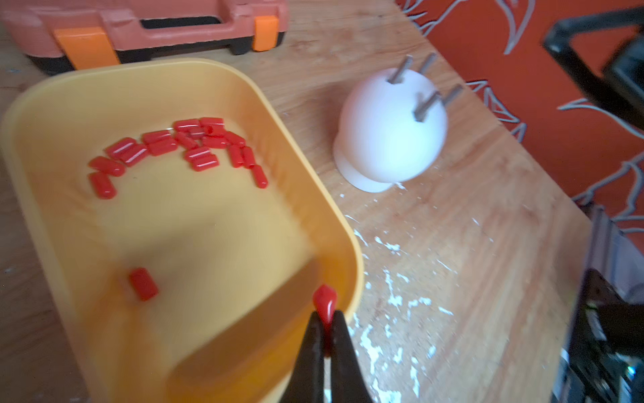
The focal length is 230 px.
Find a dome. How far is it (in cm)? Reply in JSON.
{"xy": [383, 139], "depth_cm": 23.0}
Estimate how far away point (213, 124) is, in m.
0.247
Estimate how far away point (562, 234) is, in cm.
41.6
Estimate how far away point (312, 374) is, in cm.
6.5
